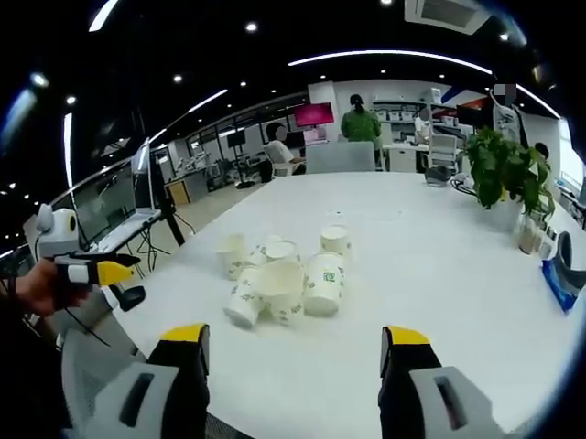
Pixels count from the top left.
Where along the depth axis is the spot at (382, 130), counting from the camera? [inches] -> Approx. 91.5 in
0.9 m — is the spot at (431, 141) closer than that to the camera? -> No
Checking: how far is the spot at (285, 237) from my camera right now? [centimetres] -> Approx. 53.7 cm
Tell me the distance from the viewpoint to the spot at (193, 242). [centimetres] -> Approx. 62.3 cm
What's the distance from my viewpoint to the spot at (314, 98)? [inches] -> Approx. 152.7 in
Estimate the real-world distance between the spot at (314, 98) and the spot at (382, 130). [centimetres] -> Approx. 253.7 cm
